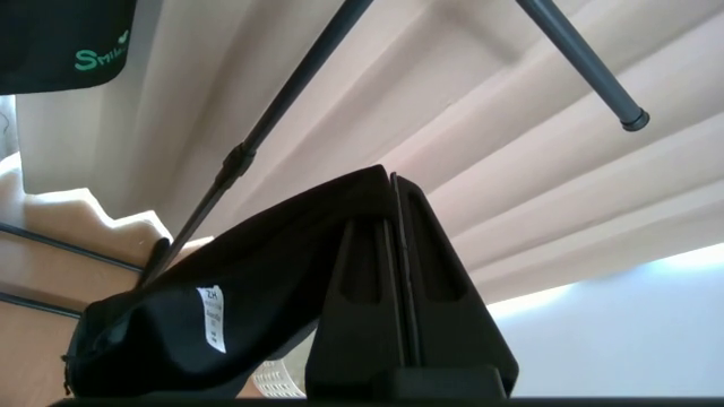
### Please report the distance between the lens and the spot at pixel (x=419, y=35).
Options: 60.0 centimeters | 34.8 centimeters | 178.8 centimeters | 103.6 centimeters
60.0 centimeters

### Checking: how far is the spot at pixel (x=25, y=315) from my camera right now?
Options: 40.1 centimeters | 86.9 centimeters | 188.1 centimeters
86.9 centimeters

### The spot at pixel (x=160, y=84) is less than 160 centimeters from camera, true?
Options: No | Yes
Yes

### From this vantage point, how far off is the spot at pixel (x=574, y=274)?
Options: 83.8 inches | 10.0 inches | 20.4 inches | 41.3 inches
41.3 inches

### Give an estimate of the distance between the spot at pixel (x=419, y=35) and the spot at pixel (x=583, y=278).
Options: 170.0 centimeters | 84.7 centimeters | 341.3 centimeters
84.7 centimeters

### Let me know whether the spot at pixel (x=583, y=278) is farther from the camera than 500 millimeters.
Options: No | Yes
Yes

